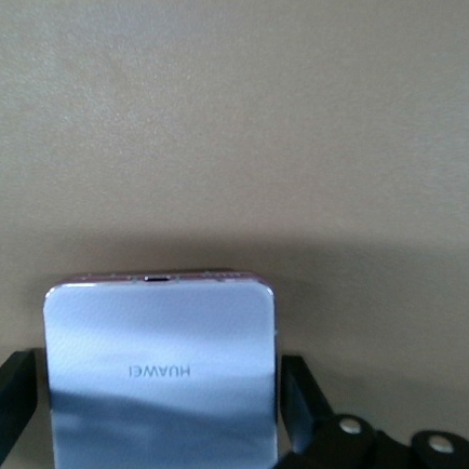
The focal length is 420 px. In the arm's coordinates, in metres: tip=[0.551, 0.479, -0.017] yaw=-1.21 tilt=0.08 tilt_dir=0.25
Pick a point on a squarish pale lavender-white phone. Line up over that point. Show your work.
Squarish pale lavender-white phone: at (162, 374)
Going straight down, the gripper lands at: (162, 364)
Error right in the image ≈ 0.002 m
Error up in the image ≈ 0.012 m (measured in the arm's xy plane; from this camera angle, the point appears below the landing spot)
Image right, in the arm's axes = (cos(yaw), sin(yaw)) = (cos(-1.21), sin(-1.21)) = (0.353, -0.936)
Image up, in the arm's axes = (-sin(yaw), cos(yaw)) = (0.936, 0.353)
Move = error right × image right + error up × image up = 0.002 × (0.353, -0.936) + 0.012 × (0.936, 0.353) = (0.012, 0.002) m
New position = tip + move = (0.551, 0.479) + (0.012, 0.002) = (0.563, 0.481) m
Distance to move = √(0.012² + 0.002²) = 0.012 m
Lined up before the move (within 0.02 m)? 0.012 < 0.02, so yes
